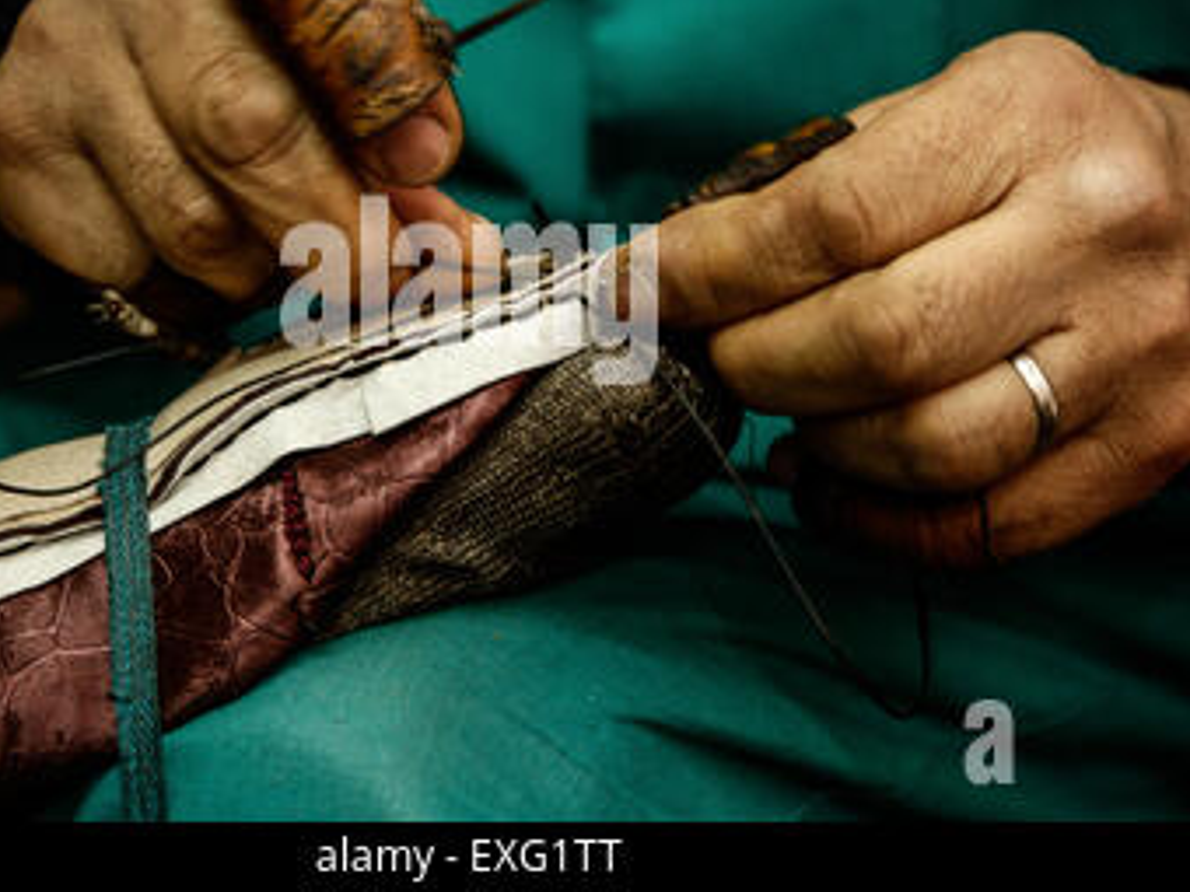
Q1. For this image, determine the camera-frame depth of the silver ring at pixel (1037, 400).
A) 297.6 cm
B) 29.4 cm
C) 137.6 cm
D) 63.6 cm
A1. B) 29.4 cm

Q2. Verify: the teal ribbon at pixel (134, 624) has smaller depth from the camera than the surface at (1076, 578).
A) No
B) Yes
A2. B) Yes

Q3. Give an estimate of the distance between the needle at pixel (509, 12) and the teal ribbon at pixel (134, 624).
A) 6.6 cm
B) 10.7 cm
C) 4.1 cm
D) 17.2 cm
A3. D) 17.2 cm

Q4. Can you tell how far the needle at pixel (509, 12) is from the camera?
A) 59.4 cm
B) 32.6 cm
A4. B) 32.6 cm

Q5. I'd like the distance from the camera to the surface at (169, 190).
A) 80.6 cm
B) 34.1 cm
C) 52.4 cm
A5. B) 34.1 cm

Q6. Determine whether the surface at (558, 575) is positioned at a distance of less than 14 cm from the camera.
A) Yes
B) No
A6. B) No

